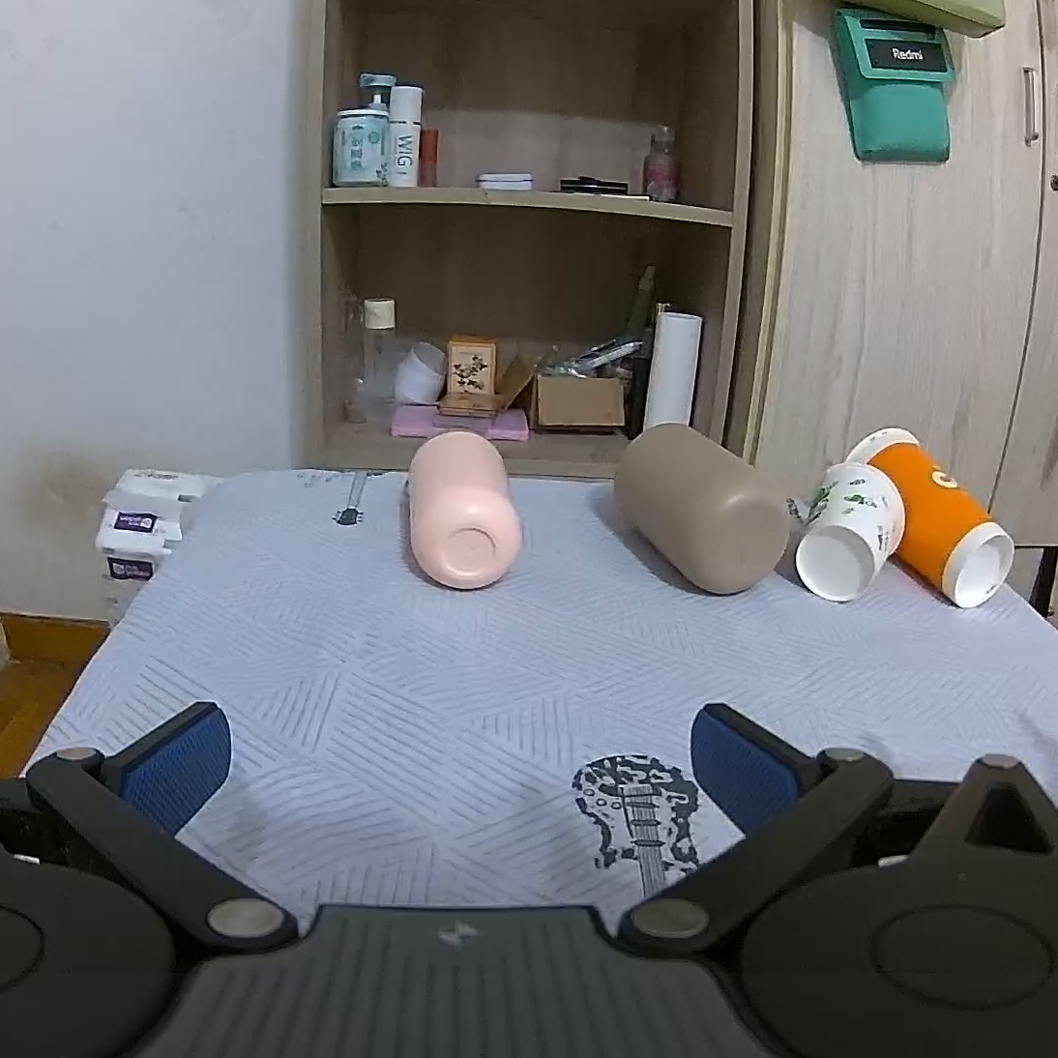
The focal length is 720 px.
To nest the white printed paper cup near (848, 530) onto the pink cup near (463, 511), which horizontal direction must the white printed paper cup near (848, 530) move as the camera sees it: right or left?
Answer:
left
Counting items across the picture from one side, which side, left or right, should you count from for the pink cup near (463, 511) to be counted before the taupe cup near (699, 522)?
Answer:
left
Is a rightward move in the image the correct choice for getting from the orange paper cup near (938, 514) to the taupe cup near (699, 522)?
Answer:
no
